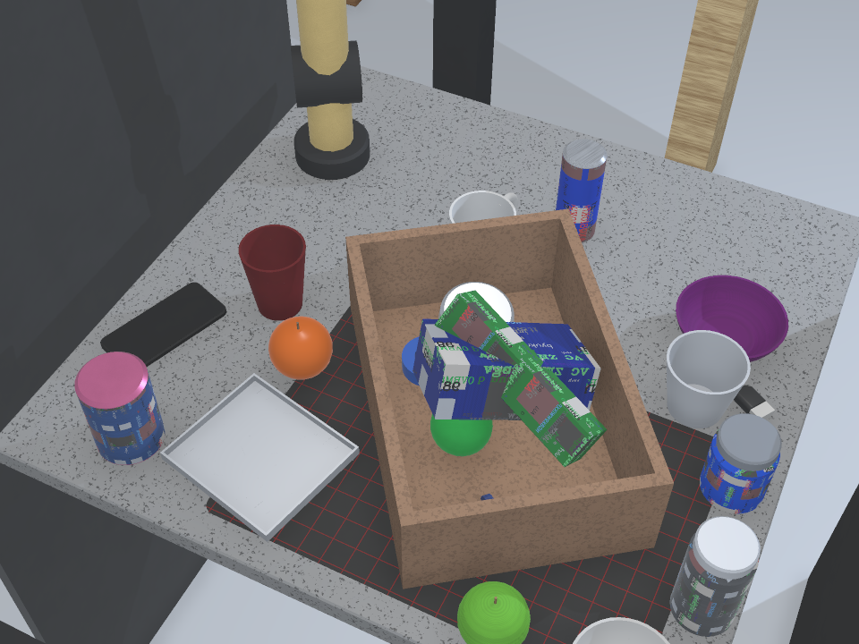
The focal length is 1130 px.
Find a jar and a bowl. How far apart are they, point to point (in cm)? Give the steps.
Jar: at (741, 463), depth ≈ 111.0 cm
Bowl: at (735, 313), depth ≈ 135.1 cm
Offset across the image ≈ 16.1 cm
Depth offset = 135.1 − 111.0 = 24.1 cm
Straight-line distance = √(offset across the image² + depth offset²) = √(16.1² + 24.1²) = 29.0 cm
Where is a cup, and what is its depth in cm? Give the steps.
Pixel: (706, 372)
Opposite edges: (708, 331), (708, 426)
Size in the image = 426 − 331 = 95 px
Physical size ≈ 10.4 cm
Depth = focal length × physical size ÷ size in the image = 1130 × 10.4 ÷ 95 = 123.7 cm
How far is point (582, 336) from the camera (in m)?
1.267
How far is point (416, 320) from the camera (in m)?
1.346
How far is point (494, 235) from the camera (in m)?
1.295
